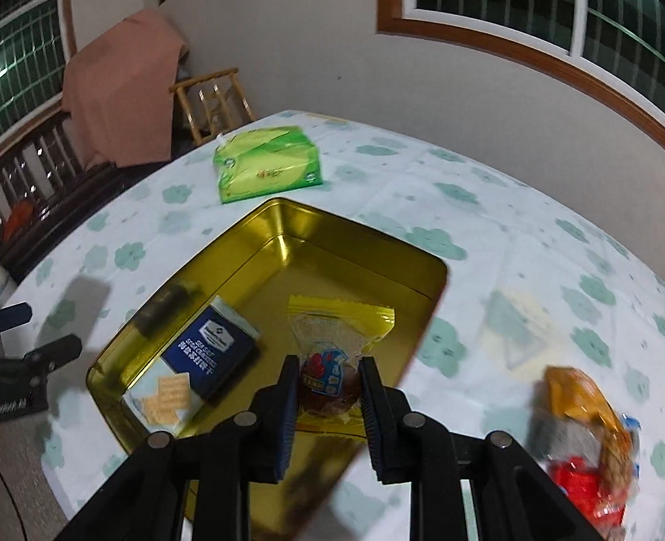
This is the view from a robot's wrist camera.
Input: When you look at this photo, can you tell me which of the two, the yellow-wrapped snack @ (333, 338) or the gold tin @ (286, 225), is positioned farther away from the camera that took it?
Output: The gold tin, by depth.
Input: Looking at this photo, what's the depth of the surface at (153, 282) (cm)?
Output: Close to 26.2 cm.
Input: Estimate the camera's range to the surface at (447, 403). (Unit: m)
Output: I'd say 0.182 m.
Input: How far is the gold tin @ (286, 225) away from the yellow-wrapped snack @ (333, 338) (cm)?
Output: Best guess: 19.2 cm.
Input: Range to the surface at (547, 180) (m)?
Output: 0.830 m from the camera.
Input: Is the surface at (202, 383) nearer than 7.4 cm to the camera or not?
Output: no
